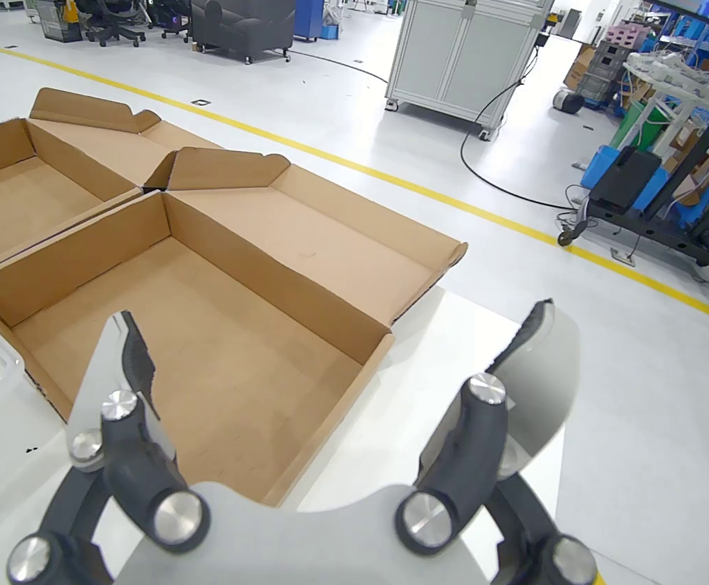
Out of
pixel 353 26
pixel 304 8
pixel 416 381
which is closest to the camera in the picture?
pixel 416 381

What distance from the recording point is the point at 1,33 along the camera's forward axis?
10.230ft

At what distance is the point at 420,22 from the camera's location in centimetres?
248.0

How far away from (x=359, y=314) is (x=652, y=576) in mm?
1135

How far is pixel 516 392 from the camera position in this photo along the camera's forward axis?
0.296 ft

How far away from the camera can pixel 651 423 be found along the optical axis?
1.135 m

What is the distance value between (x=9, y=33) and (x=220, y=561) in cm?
595.9

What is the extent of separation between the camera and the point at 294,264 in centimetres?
34.0

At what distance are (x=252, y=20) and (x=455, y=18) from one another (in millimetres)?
1993

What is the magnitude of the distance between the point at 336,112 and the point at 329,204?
2499 mm

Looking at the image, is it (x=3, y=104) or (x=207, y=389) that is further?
(x=3, y=104)

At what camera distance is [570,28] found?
5038mm

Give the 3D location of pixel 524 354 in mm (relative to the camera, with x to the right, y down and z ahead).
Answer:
(44, 16, 91)

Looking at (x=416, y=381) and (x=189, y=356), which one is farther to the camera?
(x=416, y=381)

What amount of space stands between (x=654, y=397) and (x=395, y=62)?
9.223 feet

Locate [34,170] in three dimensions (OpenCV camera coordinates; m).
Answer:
(-0.512, -0.197, 0.461)

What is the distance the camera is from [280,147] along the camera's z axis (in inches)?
79.75

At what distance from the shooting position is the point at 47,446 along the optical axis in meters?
0.238

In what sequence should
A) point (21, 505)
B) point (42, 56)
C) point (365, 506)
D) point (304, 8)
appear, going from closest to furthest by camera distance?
point (365, 506) → point (21, 505) → point (42, 56) → point (304, 8)

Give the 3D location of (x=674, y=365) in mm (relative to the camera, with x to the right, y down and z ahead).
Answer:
(1268, 291, 1354)

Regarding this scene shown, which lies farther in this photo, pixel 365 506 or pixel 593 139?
pixel 593 139

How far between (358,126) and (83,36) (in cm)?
361.5

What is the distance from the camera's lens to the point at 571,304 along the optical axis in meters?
1.485
